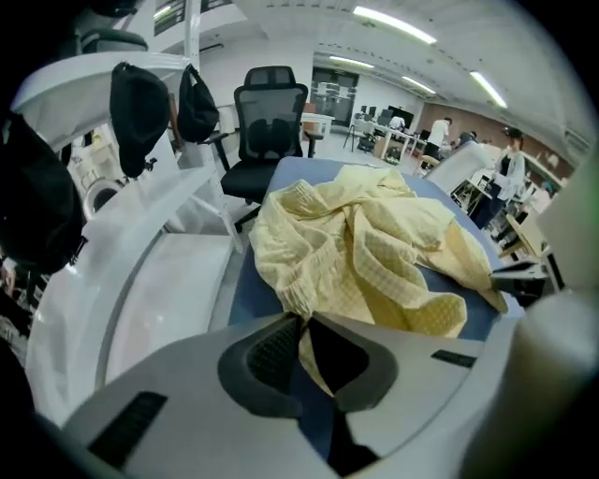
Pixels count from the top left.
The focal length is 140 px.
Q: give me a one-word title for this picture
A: laundry
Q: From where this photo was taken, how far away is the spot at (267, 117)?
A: 0.796 meters
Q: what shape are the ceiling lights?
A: they're long, thin strips.
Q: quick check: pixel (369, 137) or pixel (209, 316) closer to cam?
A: pixel (209, 316)
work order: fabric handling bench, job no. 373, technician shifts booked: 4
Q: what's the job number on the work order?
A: job no. 373
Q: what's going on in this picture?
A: a gripper is reaching toward a crumpled yellow checked cloth on a blue surface, with an office chair and some people in a bright room behind it.
